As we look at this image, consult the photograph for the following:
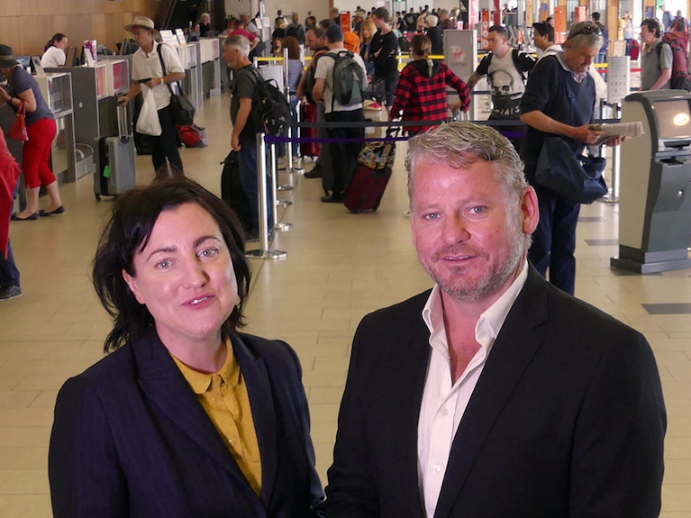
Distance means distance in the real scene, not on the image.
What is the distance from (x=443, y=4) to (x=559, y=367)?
39852mm

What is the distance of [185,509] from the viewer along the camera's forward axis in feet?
6.73

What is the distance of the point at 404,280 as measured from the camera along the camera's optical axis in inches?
294

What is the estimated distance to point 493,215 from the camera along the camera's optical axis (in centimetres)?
193

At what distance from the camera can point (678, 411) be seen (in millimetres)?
4890

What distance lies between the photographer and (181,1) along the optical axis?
108 ft

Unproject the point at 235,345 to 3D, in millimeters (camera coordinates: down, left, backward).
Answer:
(185, 236, -2292)

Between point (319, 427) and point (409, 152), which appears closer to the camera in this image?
point (409, 152)

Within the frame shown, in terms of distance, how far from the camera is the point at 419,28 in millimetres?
27228

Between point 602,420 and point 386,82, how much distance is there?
12.0 metres

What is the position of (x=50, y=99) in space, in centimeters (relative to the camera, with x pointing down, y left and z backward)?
(-171, 318, -1149)

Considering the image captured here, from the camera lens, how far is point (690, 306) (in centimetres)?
664

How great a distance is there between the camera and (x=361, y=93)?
10423 mm

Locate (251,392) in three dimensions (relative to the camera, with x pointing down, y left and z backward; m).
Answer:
(0.28, 0.19, -2.22)

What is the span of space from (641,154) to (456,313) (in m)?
5.63

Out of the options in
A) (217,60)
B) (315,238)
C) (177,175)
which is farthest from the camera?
(217,60)

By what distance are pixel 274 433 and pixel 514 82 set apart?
8670 millimetres

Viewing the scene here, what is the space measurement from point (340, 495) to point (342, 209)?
27.5 feet

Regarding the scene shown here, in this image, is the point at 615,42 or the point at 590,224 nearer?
the point at 590,224

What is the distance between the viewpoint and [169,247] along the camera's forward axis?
84.8 inches

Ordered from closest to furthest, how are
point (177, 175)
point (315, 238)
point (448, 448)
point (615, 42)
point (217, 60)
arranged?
1. point (448, 448)
2. point (177, 175)
3. point (315, 238)
4. point (615, 42)
5. point (217, 60)

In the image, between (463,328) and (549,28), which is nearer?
(463,328)

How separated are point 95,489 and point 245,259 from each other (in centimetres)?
59
